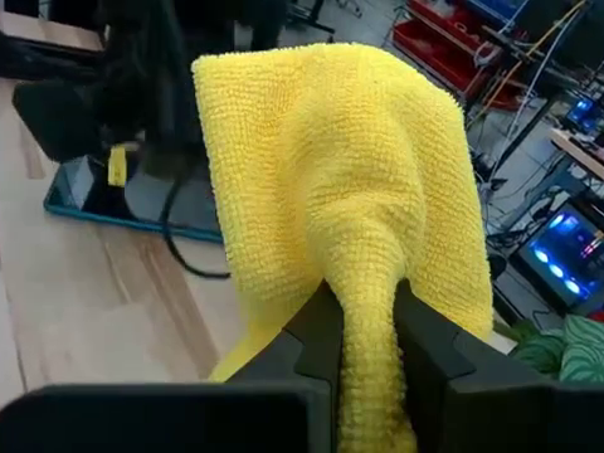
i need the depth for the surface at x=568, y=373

32.7 centimetres

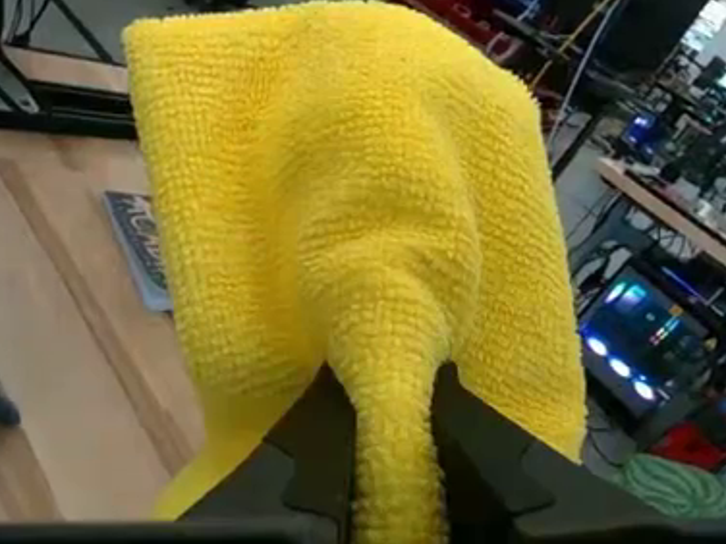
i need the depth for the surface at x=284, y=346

10.0 centimetres

